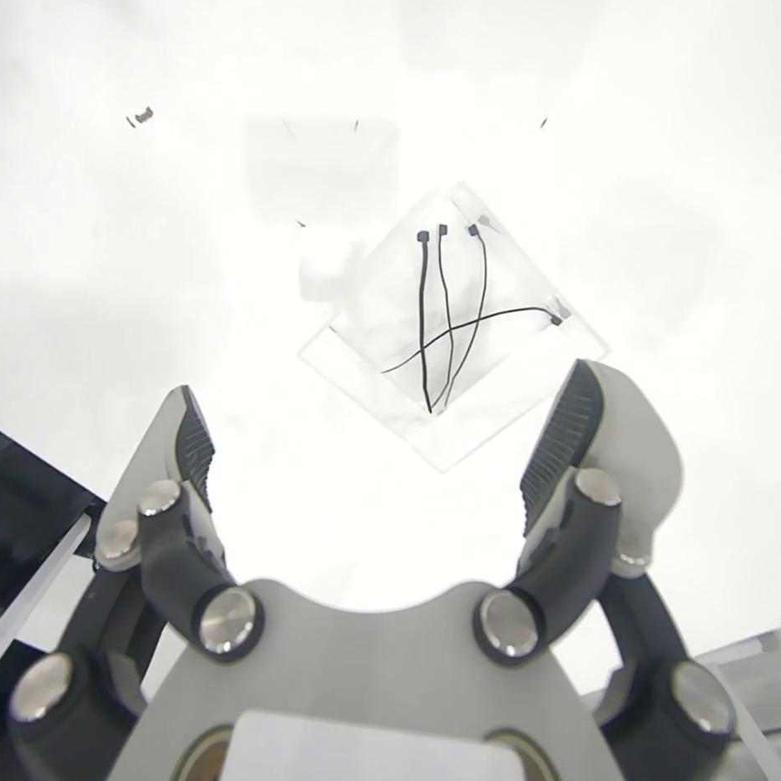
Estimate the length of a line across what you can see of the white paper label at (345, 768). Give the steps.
True span ≈ 3.5 cm
Edges: (224, 768), (522, 768)
Apparent span = 522 - 224 = 298 px
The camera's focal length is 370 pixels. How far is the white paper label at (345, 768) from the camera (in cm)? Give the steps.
Distance from the camera = focal length × true span / apparent span = 370 × 3.5 / 298 = 4.3 cm
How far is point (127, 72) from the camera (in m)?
0.15
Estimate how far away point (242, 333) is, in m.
0.20
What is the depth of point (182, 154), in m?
0.16
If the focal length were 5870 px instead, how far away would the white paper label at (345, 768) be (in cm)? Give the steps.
Distance from the camera = focal length × true span / apparent span = 5870 × 3.5 / 298 = 68.9 cm
